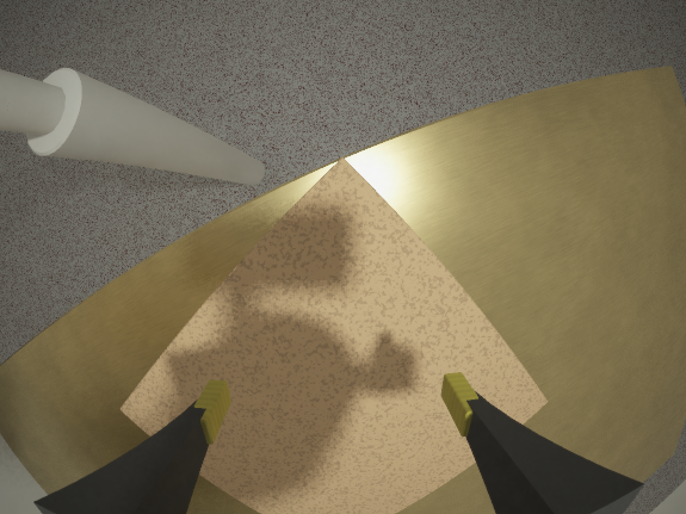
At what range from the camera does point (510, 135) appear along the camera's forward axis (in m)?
0.235

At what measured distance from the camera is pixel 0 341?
1.098 metres

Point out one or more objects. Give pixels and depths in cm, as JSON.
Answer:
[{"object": "box", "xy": [335, 366], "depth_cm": 18.7}]

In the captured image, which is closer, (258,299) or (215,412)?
(215,412)

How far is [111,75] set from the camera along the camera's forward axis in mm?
930

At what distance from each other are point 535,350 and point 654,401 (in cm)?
33.1

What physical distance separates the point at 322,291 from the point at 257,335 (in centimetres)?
4.8

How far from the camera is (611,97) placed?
22.8cm

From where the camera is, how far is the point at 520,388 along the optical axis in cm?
19.5

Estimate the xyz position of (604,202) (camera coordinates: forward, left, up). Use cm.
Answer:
(24.7, -26.1, 6.0)

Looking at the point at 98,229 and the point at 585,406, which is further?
the point at 98,229

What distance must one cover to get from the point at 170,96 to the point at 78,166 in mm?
507

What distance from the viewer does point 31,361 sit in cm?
25.6

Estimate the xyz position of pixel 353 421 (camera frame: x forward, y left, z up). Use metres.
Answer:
(0.194, -0.008, -0.109)

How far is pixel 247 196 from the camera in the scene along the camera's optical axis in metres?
1.043

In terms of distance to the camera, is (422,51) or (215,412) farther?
(422,51)

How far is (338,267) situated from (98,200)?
4.276 ft

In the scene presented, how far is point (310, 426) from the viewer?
19.4 centimetres
